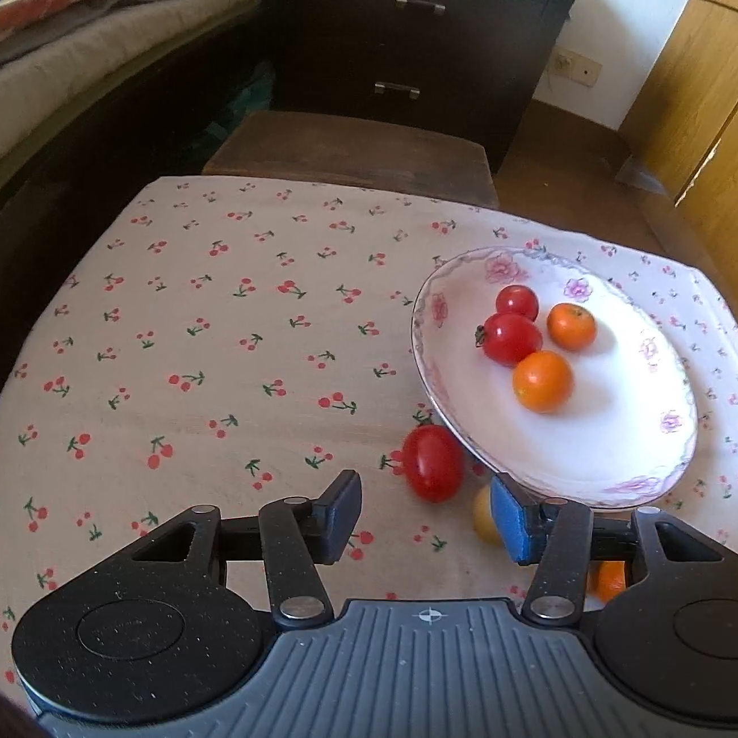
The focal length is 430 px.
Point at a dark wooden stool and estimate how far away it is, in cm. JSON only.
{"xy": [351, 150], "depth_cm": 36.6}
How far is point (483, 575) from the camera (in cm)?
18.3
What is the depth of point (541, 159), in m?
1.046
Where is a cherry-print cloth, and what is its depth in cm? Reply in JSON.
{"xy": [202, 340], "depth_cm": 21.1}
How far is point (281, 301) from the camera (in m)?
0.244
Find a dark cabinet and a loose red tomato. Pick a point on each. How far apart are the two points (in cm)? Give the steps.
Dark cabinet: at (407, 62), depth ≈ 66.2 cm
Loose red tomato: at (432, 462), depth ≈ 18.6 cm
Difference in the image plane ≈ 67.3 cm
Depth difference = 66.2 − 18.6 = 47.6 cm
Distance = √(difference in the image plane² + depth difference²) = √(67.3² + 47.6²) = 82.4 cm
